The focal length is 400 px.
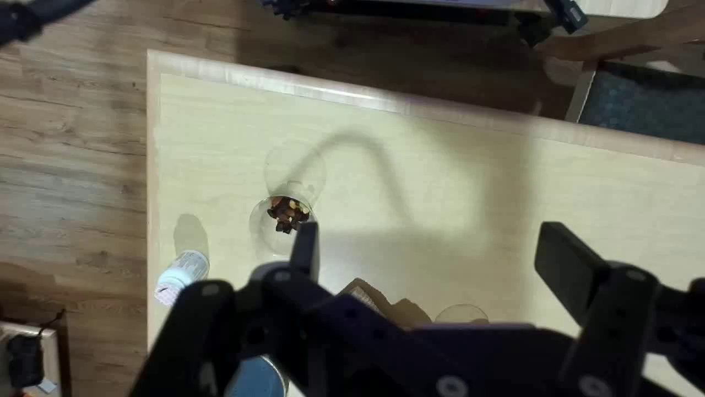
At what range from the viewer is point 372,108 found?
545 mm

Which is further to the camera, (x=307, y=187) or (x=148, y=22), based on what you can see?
(x=148, y=22)

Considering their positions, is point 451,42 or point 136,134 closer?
point 451,42

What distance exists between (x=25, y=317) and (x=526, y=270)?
184.7 cm

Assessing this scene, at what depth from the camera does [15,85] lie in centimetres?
131.6

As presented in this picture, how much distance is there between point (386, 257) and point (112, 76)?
117.7cm

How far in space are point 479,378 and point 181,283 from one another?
540 mm

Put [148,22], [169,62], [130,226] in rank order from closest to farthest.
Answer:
[169,62] < [148,22] < [130,226]

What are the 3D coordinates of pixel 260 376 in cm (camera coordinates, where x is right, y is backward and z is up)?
(-15.9, -68.5, -30.0)

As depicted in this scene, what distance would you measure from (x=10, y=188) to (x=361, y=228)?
1464mm

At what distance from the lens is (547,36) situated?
23.50 inches

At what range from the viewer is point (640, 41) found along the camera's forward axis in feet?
2.262

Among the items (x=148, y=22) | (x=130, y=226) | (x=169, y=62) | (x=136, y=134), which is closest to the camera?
(x=169, y=62)

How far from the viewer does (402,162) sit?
1.864 feet

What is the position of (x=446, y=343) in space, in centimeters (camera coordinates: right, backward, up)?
(2.1, -9.1, -3.2)

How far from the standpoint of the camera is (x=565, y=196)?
576 millimetres

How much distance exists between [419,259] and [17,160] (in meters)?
1.490

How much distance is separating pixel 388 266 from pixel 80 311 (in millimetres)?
1498

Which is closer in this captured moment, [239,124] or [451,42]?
[239,124]

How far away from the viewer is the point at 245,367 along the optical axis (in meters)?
0.681

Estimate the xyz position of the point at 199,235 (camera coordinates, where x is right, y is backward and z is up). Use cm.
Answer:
(-23.7, -61.6, -5.4)

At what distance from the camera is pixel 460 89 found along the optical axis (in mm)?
1300

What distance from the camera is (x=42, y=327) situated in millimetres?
1504
